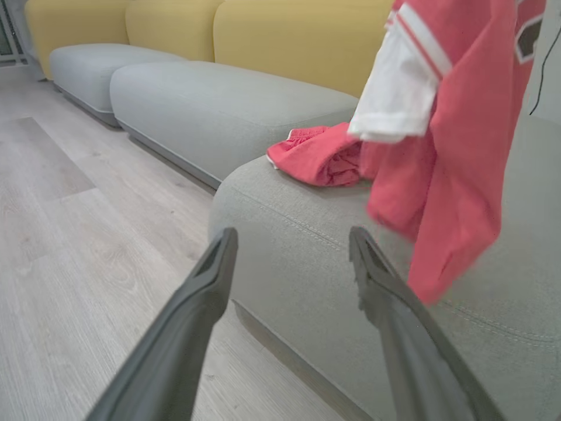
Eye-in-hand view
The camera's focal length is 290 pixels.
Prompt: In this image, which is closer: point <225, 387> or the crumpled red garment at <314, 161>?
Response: the crumpled red garment at <314, 161>

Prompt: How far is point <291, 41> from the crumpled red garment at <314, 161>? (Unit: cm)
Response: ~112.3 centimeters

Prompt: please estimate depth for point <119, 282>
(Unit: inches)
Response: ~30.2 inches

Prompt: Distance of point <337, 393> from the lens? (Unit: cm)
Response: ~54.5 centimeters

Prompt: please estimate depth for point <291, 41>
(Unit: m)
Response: ~1.300 meters

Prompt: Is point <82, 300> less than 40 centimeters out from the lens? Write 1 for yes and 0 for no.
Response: 0

